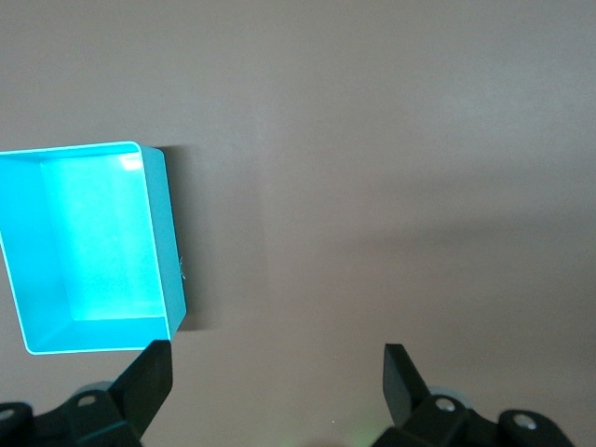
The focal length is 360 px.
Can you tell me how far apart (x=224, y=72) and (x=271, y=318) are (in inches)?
17.03

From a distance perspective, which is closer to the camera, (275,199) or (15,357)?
(275,199)

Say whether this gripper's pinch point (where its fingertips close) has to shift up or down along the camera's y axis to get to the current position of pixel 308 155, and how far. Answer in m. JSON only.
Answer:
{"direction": "up", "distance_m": 0.183}

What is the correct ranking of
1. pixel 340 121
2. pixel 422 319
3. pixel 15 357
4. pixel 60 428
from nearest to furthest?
1. pixel 60 428
2. pixel 340 121
3. pixel 422 319
4. pixel 15 357

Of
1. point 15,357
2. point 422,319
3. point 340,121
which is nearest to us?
point 340,121

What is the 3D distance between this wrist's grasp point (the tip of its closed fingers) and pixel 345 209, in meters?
0.471

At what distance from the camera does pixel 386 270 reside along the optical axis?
0.635m

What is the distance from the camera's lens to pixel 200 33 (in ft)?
1.875

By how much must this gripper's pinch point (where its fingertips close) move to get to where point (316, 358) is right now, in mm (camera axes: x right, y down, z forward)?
(39, 182, 510)

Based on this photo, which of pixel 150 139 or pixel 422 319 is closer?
pixel 150 139

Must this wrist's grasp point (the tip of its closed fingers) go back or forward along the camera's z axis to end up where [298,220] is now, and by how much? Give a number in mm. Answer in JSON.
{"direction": "forward", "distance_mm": 460}

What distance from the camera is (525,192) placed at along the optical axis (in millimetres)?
599

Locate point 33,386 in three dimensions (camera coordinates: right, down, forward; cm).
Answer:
(-53.2, 31.5, 71.1)

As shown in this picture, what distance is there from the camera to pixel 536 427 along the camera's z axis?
93 millimetres

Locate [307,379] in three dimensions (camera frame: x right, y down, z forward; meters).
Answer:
(0.013, 0.288, 0.683)

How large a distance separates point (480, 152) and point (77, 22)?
2.249 feet

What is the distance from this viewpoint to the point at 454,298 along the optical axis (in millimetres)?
640

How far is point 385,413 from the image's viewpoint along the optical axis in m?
0.691

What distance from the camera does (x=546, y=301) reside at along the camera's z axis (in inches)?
24.96

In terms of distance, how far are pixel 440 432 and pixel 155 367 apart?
10.1cm

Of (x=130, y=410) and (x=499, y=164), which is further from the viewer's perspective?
(x=499, y=164)

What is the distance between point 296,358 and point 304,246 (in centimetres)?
21.8

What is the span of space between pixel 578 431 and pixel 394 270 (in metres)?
0.479

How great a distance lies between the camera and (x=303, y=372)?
2.234 feet

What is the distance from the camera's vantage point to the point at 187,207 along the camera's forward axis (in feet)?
2.064

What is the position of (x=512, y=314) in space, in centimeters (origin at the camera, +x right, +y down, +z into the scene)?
(37.9, 15.5, 64.1)

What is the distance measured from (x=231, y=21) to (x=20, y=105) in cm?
38.5
